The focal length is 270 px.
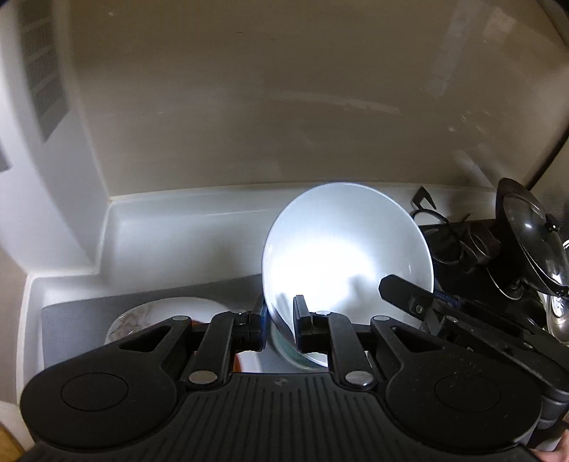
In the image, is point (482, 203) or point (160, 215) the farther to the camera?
point (482, 203)

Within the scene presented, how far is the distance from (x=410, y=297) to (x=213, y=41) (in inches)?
13.18

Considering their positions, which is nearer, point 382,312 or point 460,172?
point 382,312

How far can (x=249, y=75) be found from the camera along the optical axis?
0.302 m

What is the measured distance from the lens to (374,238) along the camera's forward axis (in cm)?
18.0

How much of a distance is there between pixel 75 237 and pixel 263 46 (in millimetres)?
341

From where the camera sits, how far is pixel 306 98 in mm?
354

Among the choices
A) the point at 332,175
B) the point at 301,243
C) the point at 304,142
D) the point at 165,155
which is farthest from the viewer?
the point at 332,175

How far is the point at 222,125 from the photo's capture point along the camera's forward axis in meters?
0.357

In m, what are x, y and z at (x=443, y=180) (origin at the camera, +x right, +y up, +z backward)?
(0.434, 0.159, -0.612)

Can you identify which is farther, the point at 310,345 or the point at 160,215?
the point at 160,215

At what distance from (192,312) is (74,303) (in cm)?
20.3

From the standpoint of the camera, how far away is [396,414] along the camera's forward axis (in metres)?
0.045

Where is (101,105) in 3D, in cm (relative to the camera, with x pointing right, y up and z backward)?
(-24.1, 17.8, -26.2)

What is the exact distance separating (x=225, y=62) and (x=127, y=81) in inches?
5.11

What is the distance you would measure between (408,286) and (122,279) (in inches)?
15.93

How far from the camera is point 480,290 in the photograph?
0.481 m

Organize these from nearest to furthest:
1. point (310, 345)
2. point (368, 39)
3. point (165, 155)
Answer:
point (310, 345)
point (368, 39)
point (165, 155)

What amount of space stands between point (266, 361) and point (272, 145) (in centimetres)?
32.6

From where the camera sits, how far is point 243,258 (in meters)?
0.441

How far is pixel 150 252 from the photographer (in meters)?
0.412

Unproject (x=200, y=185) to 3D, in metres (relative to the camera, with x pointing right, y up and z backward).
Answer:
(-0.142, 0.092, -0.438)

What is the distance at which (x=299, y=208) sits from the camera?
162mm
